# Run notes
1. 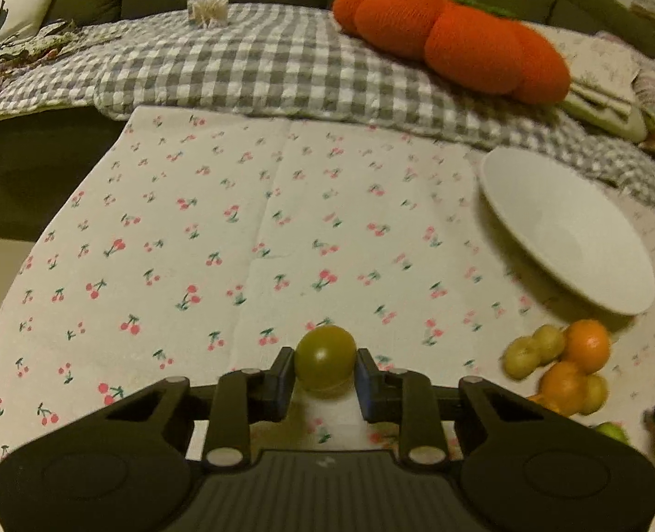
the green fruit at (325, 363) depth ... 14 cm.
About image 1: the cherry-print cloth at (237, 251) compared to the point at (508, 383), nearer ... The point at (508, 383).
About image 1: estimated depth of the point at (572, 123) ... 43 cm.
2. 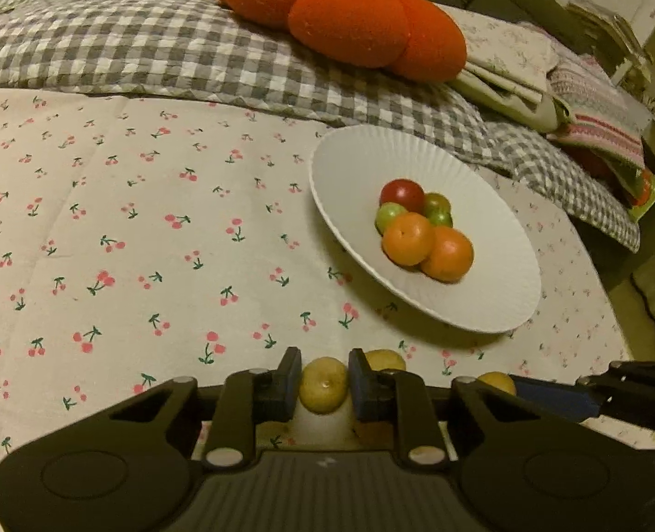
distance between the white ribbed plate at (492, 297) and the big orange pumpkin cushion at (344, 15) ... 29 cm.
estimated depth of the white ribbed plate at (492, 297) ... 24 cm.
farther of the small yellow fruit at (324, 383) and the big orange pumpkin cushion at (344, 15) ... The big orange pumpkin cushion.
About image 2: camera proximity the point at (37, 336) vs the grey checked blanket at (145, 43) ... The point at (37, 336).
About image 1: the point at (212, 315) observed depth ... 20 cm.
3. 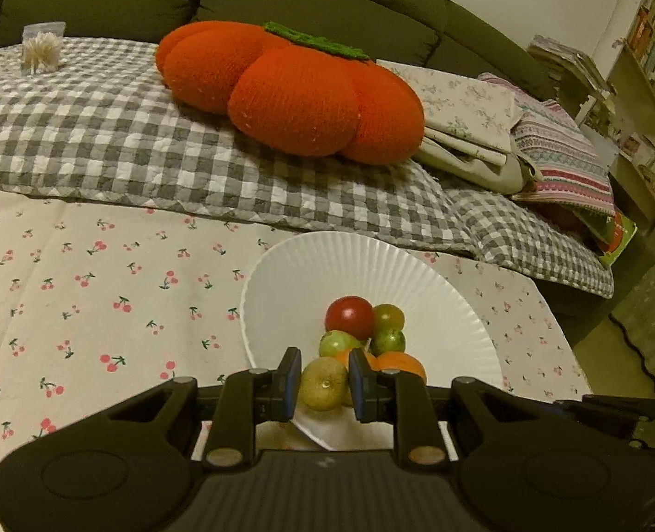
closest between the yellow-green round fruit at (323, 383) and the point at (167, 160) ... The yellow-green round fruit at (323, 383).
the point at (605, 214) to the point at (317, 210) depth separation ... 23 cm.
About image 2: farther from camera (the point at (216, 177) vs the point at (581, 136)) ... The point at (581, 136).
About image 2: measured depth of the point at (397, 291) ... 18 cm.
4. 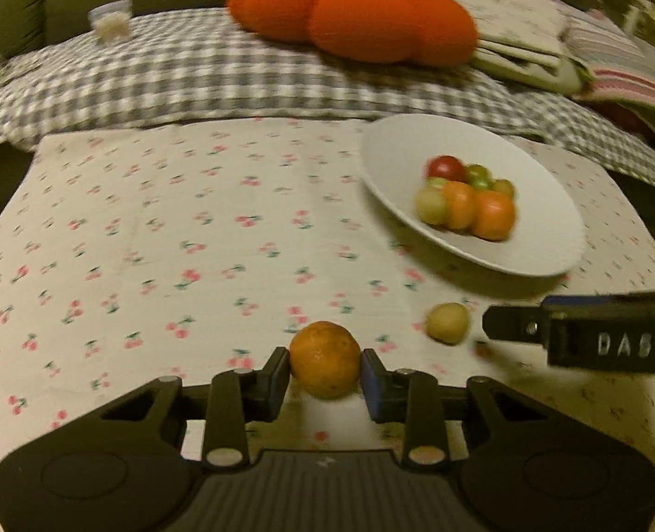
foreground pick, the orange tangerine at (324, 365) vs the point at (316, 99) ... The orange tangerine at (324, 365).
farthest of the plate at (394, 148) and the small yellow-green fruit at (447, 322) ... The plate.
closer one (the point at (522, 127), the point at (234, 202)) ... The point at (234, 202).
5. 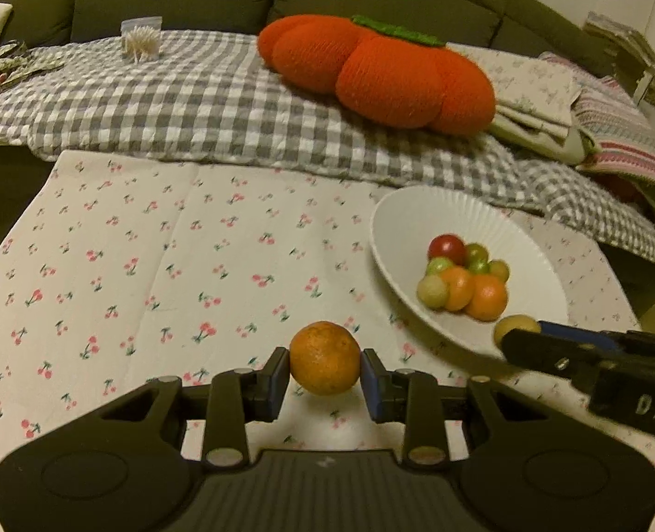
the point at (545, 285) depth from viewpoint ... 31 cm.
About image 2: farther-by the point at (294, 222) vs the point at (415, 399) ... 16 cm.
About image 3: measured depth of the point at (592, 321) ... 79 cm.
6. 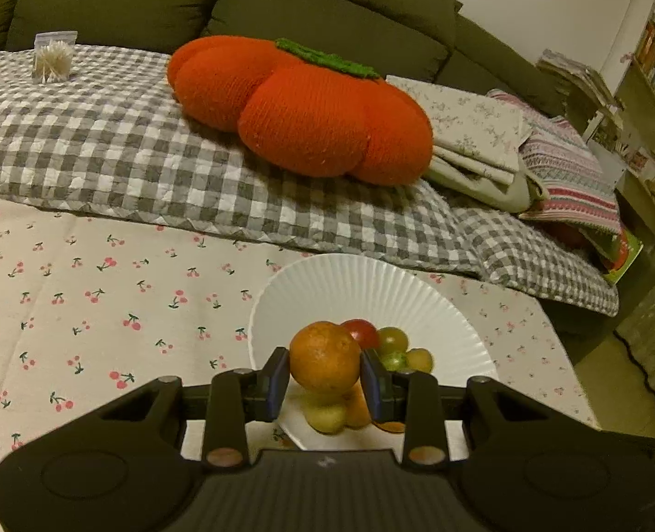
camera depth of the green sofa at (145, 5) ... 52 cm.
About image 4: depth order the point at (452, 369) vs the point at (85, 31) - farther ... The point at (85, 31).
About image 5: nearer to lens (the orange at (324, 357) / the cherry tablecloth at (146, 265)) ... The orange.
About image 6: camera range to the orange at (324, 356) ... 15 cm.
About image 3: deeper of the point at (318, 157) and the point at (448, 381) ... The point at (318, 157).
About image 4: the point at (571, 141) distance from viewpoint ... 40 cm.
